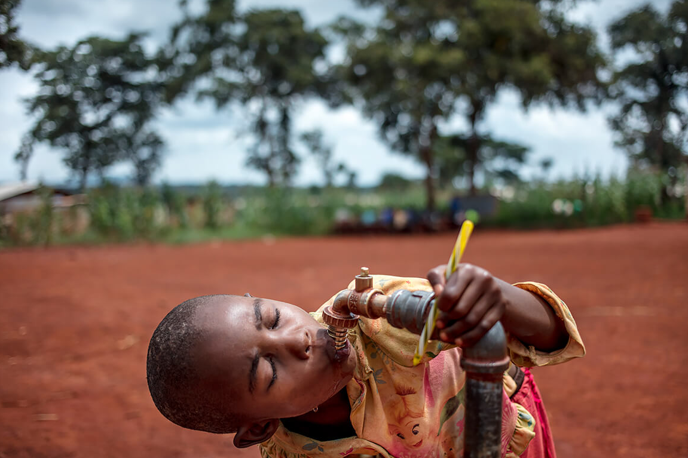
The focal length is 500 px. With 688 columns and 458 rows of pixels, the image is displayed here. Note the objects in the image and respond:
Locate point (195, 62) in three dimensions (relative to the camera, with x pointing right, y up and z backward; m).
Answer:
(-5.43, 6.09, -18.28)

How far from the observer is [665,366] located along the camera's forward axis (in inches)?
115

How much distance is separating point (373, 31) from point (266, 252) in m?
8.62

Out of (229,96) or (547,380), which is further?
(229,96)

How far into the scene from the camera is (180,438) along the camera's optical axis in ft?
7.92

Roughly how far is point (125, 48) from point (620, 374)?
3.60 m

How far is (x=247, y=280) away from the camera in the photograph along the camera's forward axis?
6.50m

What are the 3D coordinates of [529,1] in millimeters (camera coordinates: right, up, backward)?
(4342, 5334, -11643)

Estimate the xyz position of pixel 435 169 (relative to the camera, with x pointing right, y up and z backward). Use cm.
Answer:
(532, 344, -2890)

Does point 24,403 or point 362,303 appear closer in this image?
point 362,303

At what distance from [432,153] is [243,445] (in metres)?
15.0

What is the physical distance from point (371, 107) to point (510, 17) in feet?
16.4

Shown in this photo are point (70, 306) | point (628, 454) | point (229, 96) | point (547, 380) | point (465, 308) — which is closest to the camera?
point (465, 308)

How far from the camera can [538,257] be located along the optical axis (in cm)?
766

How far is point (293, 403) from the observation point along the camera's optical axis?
1151 millimetres

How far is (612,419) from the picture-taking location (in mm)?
2396

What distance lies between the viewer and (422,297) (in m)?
0.88

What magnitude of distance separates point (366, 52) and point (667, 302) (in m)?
11.9

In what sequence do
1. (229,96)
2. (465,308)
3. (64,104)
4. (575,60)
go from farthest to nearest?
(229,96)
(575,60)
(64,104)
(465,308)

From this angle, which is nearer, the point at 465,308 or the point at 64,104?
the point at 465,308

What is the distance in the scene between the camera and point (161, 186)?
14573 mm

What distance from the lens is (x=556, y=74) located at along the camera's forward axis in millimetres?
13730

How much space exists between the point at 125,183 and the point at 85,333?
34.6ft
